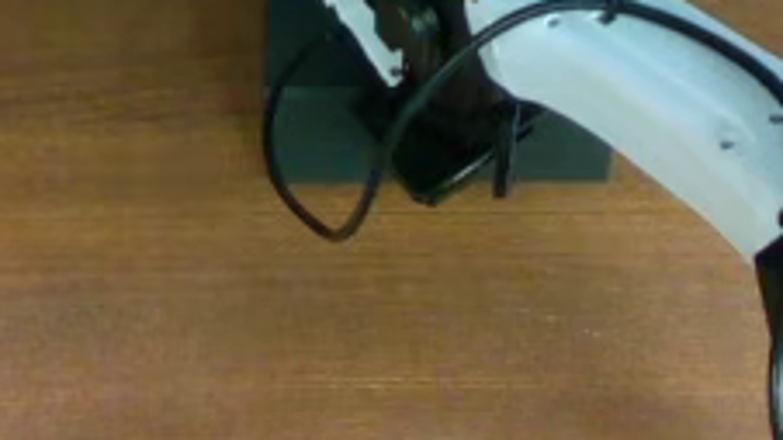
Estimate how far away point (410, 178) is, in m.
0.793
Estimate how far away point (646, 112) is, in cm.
55.4
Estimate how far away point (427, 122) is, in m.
0.787
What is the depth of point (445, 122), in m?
0.771
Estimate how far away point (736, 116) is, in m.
0.526
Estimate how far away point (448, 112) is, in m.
0.759
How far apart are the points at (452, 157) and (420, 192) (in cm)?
2.4
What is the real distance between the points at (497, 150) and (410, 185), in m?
0.048
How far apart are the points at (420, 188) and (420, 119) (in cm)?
3.5
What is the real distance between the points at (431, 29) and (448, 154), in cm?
16.7
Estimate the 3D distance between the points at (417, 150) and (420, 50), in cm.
15.9
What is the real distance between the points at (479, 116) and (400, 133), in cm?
6.1
